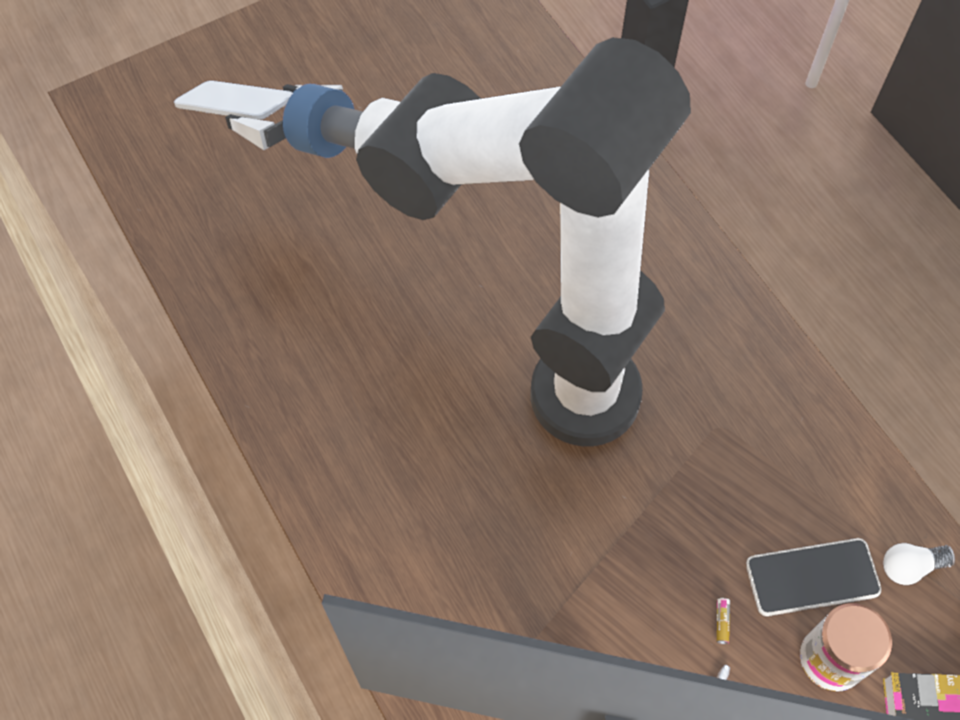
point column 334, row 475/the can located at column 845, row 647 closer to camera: the can located at column 845, row 647
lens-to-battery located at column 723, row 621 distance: 1.39 m
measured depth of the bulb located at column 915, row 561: 1.39 m
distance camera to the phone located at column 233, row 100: 1.46 m
